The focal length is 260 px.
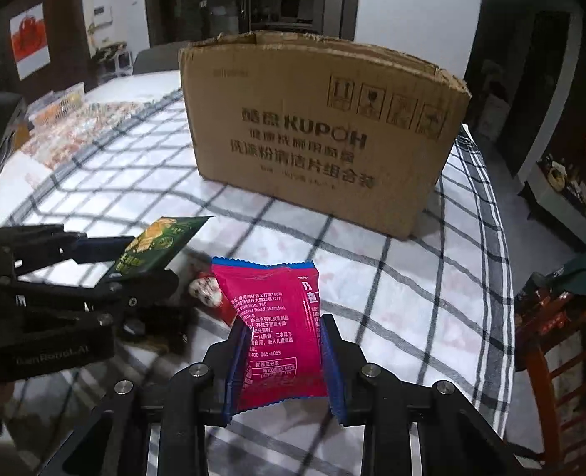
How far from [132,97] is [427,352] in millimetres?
829

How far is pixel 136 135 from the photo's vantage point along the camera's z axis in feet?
1.213

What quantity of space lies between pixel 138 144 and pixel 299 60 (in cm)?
32.8

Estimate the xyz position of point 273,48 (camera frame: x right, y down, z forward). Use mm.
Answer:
(-12, -133, 142)

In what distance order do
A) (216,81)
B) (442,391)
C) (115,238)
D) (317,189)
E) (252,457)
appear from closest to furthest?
(442,391) < (252,457) < (115,238) < (216,81) < (317,189)

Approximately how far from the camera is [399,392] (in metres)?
0.062

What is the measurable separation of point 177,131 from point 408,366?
1.435ft

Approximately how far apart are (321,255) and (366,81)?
143mm

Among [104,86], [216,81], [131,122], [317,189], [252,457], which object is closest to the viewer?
[252,457]

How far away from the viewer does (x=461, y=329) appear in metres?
0.175

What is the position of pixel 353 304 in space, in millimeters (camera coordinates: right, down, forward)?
(47, 51, 190)

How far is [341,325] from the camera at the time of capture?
0.178 metres

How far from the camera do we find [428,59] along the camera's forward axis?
0.919 metres

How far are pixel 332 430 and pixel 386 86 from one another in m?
0.223

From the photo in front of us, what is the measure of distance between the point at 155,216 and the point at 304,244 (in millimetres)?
156

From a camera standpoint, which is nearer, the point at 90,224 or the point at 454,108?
the point at 454,108

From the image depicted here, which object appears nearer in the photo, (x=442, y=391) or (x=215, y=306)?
(x=442, y=391)

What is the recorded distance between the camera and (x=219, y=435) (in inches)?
4.81

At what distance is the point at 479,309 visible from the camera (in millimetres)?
186

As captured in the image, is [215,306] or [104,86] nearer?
[215,306]

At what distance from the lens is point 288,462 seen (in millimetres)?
114

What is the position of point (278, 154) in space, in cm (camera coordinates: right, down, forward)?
(-1.2, -7.2, 21.5)

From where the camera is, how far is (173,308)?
0.545 ft
